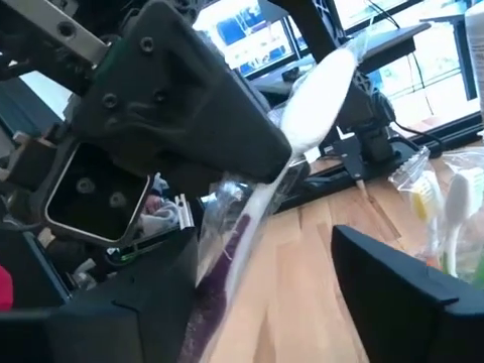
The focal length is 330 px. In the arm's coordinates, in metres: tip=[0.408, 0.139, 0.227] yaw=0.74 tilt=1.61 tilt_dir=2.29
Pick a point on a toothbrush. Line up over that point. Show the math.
Toothbrush: at (465, 198)
Spot straight below the gripper: (270, 237)
Error right in the picture ≈ 0.097 m
Error up in the picture ≈ 0.067 m
Picture right, in the arm's axes = (cos(yaw), sin(yaw)) = (cos(0.74), sin(0.74)) = (0.738, 0.674)
Picture up, in the arm's axes = (-sin(yaw), cos(yaw)) = (-0.674, 0.738)
Move = error right · picture right + error up · picture up = 0.097 · (0.738, 0.674) + 0.067 · (-0.674, 0.738) = (0.026, 0.115) m
New position = tip + move = (0.408, 0.139) + (0.026, 0.115) = (0.434, 0.254) m
Distance to move = √(0.026² + 0.115²) = 0.118 m
Lined up already (within 0.02 m)? 0.118 ≥ 0.02, so no
